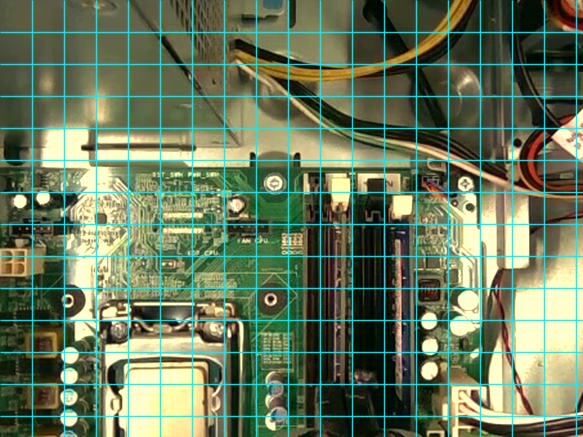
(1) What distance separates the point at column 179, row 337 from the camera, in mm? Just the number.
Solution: 189
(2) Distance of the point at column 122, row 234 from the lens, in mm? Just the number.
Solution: 194
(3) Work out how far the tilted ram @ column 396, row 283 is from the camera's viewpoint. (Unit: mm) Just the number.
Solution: 178
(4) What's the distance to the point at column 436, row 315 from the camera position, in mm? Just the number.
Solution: 187
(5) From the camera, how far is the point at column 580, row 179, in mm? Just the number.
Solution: 179
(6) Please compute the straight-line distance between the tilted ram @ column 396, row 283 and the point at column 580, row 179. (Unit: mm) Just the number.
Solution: 77
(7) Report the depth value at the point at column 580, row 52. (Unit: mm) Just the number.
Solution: 195
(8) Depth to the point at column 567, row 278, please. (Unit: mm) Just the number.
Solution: 211
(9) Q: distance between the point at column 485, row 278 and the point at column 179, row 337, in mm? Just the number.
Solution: 121
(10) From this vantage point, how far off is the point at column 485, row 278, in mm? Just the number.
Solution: 202
